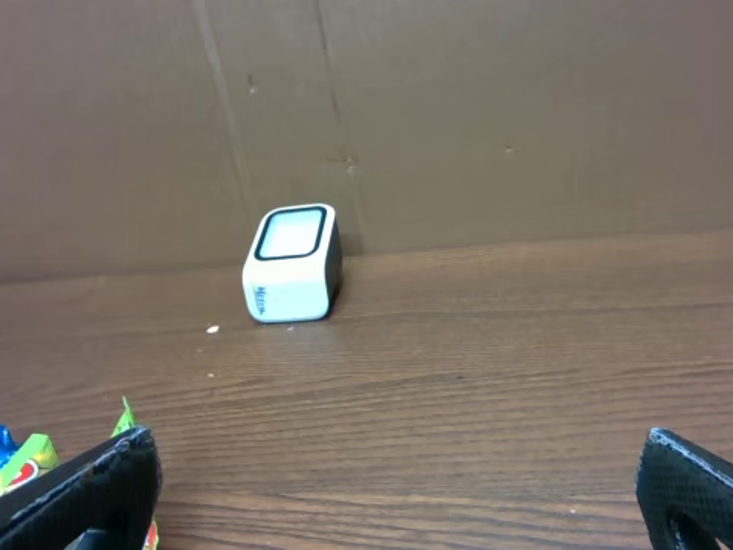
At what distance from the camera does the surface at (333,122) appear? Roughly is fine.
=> 59 cm
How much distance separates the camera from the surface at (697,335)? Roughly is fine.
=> 39 cm
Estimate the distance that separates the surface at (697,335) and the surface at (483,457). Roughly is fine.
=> 22 cm
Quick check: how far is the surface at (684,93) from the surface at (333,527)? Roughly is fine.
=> 53 cm
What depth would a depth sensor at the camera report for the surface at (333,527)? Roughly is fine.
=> 29 cm
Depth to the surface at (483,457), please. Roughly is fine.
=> 32 cm
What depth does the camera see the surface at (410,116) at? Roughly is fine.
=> 57 cm
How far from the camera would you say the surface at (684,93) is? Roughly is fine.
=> 50 cm
